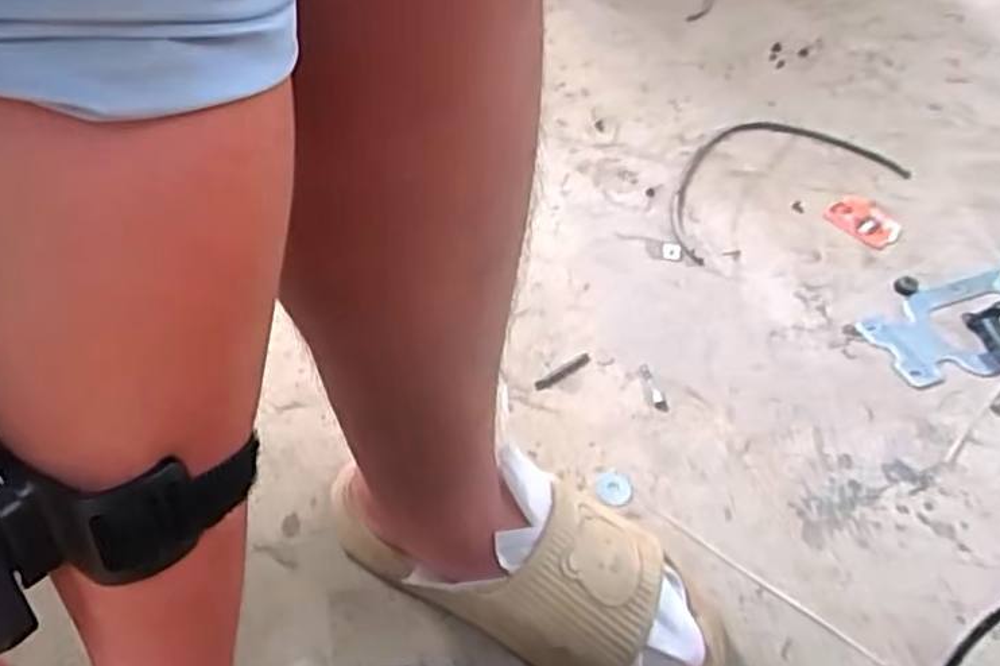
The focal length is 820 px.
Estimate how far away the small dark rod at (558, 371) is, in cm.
73.3
